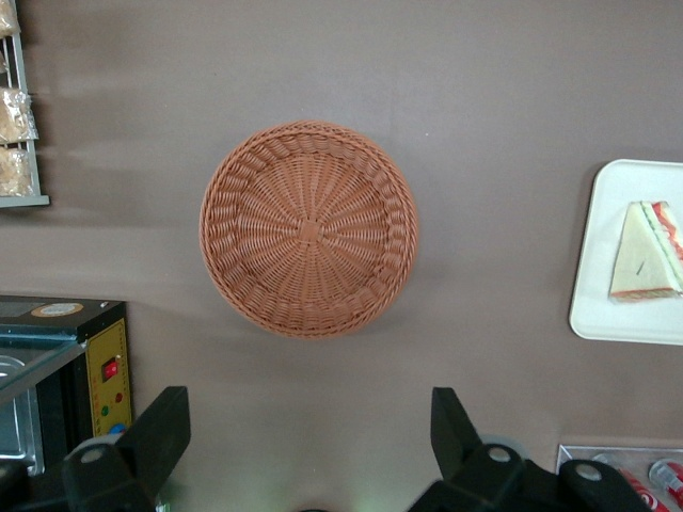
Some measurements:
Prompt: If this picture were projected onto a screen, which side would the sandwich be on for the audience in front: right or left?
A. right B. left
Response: A

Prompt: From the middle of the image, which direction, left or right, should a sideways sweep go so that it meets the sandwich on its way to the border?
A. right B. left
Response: A

